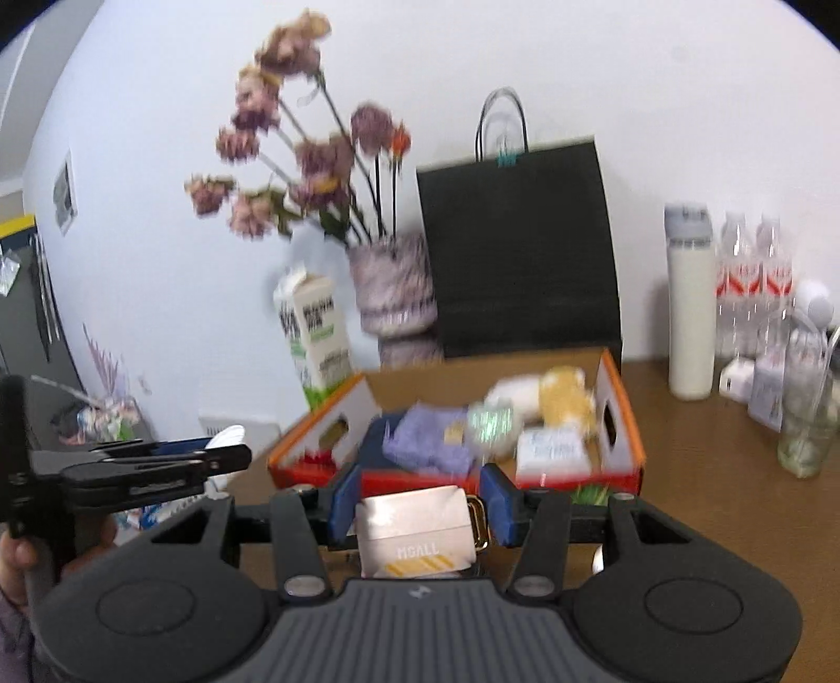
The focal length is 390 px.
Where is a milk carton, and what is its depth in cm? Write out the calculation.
Pixel: (310, 319)
Endpoints: (288, 343), (344, 325)
Size in the image = sqrt((344 - 288)^2 + (343 - 325)^2) = 59 px
True size ≈ 8.9 cm
Depth = focal length * true size / size in the image = 390 * 8.9 / 59 = 58.8 cm
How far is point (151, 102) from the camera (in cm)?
70.2
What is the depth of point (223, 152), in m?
0.457
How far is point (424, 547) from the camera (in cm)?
11.8
